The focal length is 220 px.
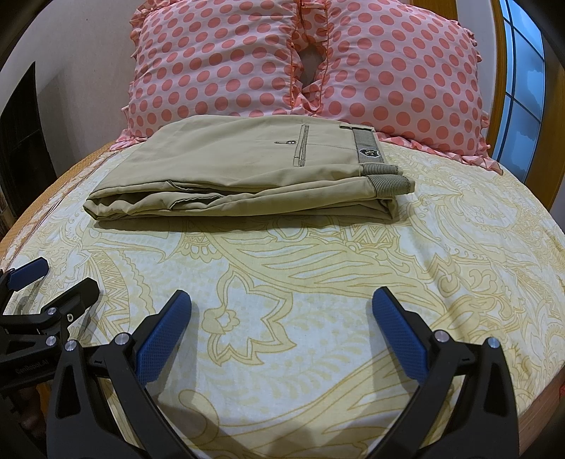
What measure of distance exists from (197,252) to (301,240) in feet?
0.24

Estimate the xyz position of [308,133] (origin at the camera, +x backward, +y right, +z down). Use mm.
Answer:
(-268, 35, -128)

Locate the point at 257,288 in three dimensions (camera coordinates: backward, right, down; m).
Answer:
(-0.122, -0.014, 0.033)

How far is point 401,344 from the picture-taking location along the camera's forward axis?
71mm

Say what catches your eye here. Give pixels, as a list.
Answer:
- window (522, 81)

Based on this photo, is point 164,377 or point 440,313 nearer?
point 164,377

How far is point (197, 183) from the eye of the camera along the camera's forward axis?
159mm

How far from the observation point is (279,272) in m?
0.13

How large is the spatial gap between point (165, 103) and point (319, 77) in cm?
34.3

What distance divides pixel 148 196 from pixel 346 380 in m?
0.18

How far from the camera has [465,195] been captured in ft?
0.67

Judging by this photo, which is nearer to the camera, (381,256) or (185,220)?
(381,256)

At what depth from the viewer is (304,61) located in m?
0.40

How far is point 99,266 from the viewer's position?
0.430ft

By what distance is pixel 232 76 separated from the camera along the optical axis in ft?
1.13

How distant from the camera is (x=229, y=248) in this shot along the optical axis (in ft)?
0.49

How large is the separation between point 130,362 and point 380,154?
281 millimetres

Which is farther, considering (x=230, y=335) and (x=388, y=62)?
(x=388, y=62)
